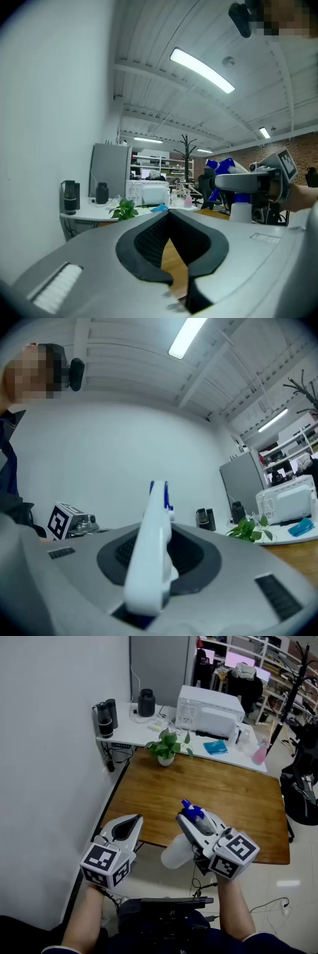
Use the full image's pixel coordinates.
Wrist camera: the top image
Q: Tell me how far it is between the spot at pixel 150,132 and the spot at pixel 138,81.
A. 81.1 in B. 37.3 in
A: A
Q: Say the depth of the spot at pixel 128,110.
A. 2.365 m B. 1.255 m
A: A
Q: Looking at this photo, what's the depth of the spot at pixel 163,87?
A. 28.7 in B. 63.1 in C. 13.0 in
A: B
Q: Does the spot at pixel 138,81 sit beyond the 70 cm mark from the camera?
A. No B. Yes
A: B
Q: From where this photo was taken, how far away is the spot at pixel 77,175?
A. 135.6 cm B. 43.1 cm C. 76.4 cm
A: C
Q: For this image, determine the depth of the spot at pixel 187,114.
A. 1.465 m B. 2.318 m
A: B
